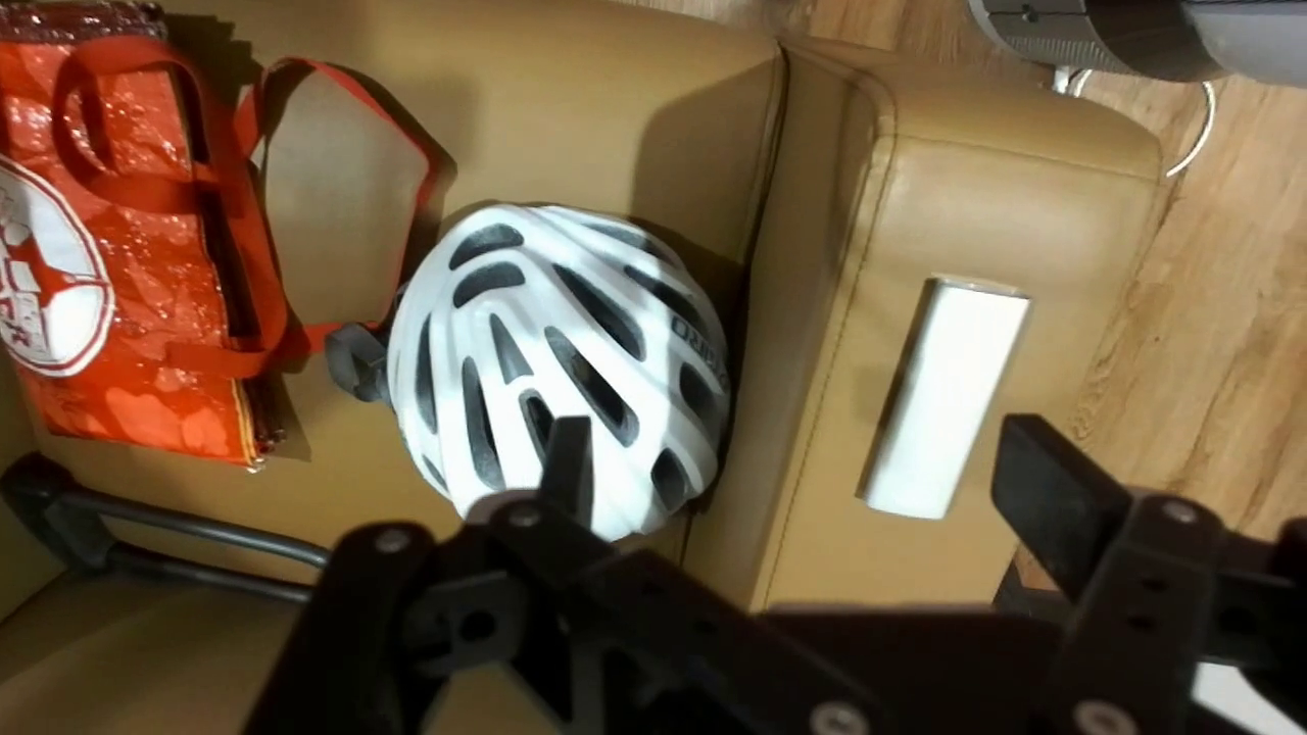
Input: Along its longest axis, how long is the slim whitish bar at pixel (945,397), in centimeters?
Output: ~9.5 centimeters.
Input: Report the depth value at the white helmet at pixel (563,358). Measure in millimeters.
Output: ~406 millimeters.
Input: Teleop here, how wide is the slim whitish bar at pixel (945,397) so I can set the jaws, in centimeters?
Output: ~3.6 centimeters.
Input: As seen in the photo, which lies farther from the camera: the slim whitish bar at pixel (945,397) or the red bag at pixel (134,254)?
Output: The red bag.
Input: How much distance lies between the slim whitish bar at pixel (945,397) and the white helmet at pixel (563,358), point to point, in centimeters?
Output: ~20.7 centimeters.
